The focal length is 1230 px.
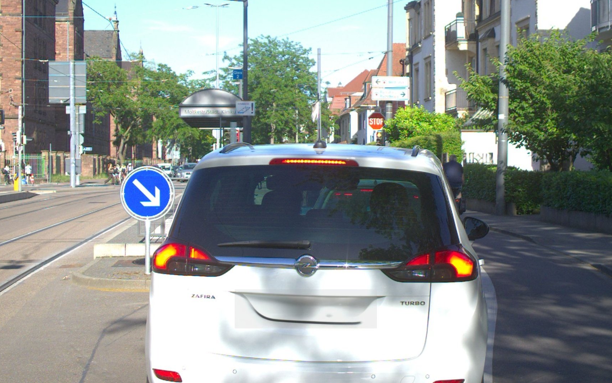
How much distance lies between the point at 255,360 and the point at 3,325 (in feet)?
19.8

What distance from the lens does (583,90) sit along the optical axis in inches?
1189

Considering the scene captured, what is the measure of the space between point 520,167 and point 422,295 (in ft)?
105

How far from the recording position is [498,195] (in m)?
36.9

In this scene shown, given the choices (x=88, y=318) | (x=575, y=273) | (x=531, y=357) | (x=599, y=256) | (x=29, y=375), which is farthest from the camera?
(x=599, y=256)

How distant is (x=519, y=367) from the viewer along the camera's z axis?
9.71 metres

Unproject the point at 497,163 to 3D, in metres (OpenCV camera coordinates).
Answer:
(6.05, -0.86, 38.70)

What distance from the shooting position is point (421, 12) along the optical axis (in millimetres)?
75352

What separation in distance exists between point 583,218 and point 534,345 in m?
17.9

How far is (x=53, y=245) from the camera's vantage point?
22392 millimetres

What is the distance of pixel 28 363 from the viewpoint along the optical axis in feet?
30.5

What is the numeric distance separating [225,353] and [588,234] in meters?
20.8

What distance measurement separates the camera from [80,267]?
17.8 meters

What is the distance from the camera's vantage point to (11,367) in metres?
9.15

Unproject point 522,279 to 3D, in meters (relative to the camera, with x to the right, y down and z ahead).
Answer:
(2.98, 1.19, 16.86)

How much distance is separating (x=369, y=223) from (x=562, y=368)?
415cm

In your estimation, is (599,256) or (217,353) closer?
(217,353)

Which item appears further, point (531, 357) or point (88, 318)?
point (88, 318)

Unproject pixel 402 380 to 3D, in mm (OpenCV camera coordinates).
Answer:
(464, 896, 5889)

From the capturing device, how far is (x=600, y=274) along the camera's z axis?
1803 cm

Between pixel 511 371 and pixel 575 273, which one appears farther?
pixel 575 273

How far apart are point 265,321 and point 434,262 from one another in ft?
2.87

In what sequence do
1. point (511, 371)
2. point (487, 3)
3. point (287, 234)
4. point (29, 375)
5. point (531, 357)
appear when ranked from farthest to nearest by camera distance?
point (487, 3)
point (531, 357)
point (511, 371)
point (29, 375)
point (287, 234)
